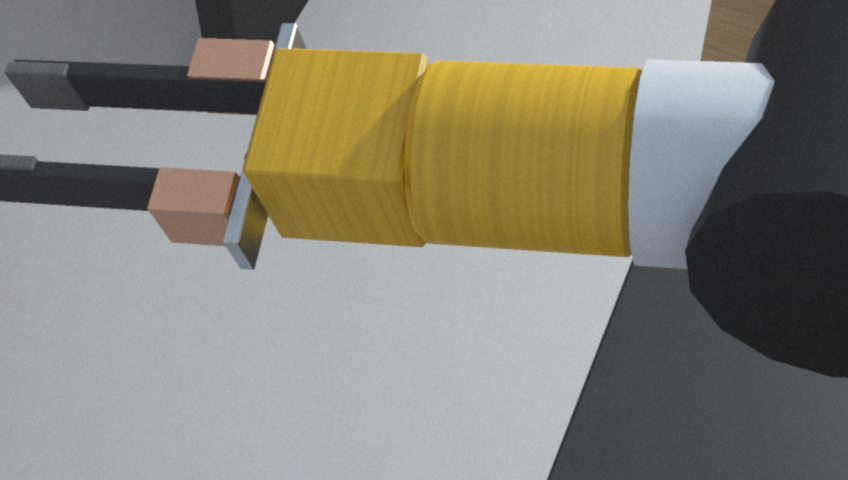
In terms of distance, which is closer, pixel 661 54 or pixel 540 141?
pixel 540 141

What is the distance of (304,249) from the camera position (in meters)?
2.038

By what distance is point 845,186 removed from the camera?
1.422ft

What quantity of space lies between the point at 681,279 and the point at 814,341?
407 millimetres

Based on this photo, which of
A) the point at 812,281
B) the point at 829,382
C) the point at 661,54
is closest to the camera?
the point at 812,281

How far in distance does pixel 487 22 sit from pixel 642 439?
153.1 cm

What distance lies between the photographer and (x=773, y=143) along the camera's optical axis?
0.455 m

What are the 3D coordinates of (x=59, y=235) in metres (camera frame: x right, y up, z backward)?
(-0.496, 0.006, -2.058)

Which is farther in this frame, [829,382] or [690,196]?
[829,382]

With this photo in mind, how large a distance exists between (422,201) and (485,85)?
0.044 metres

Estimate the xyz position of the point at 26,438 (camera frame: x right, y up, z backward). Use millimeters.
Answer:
(-491, -245, -1867)

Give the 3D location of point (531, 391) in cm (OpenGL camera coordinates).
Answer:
(13.5, -19.0, -189.8)

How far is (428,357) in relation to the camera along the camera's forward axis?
6.335ft

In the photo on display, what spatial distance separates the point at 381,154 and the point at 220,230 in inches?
2.69

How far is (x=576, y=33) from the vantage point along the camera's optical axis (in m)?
2.278

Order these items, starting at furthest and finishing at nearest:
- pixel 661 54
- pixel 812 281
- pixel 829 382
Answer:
1. pixel 661 54
2. pixel 829 382
3. pixel 812 281

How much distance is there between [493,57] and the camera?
2250 millimetres

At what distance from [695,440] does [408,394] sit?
108.6 centimetres

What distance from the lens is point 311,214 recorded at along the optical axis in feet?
1.745

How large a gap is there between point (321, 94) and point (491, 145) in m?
0.068

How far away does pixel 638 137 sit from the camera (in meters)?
0.479

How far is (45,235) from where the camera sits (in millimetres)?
2059
